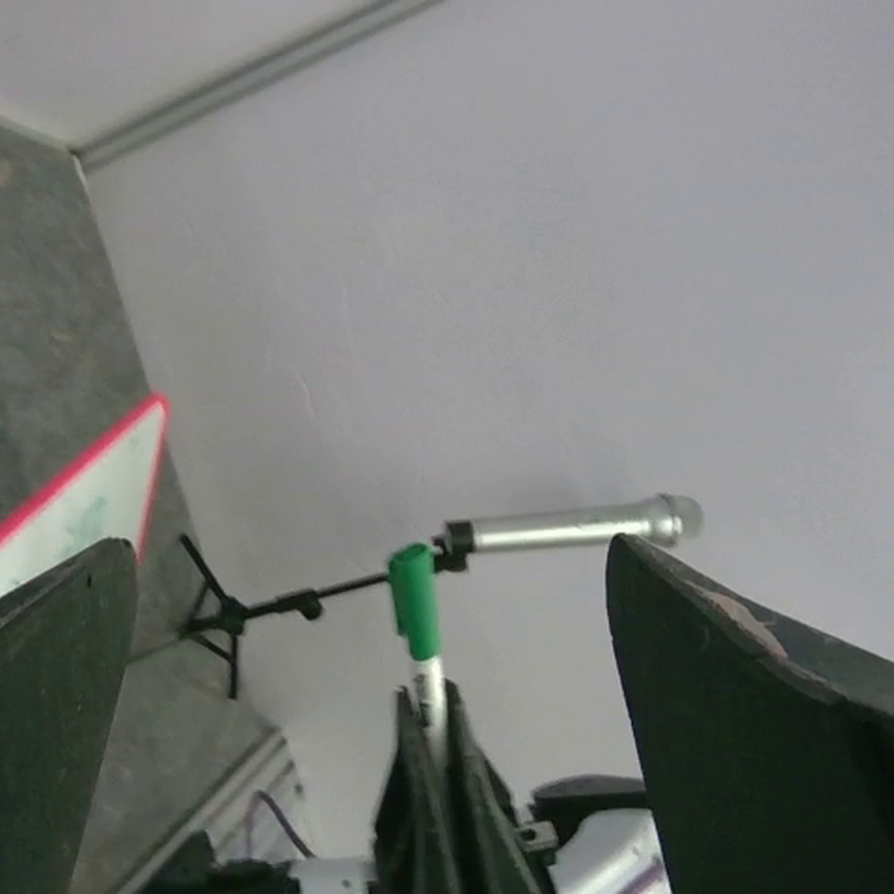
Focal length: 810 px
1. How far in front of the end effector tip, along its axis, is the green marker (cm)? Answer in JSON.
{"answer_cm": 5.4}
2. Right or left: which way to slide the gripper toward the green marker? Answer in JSON.
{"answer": "right"}
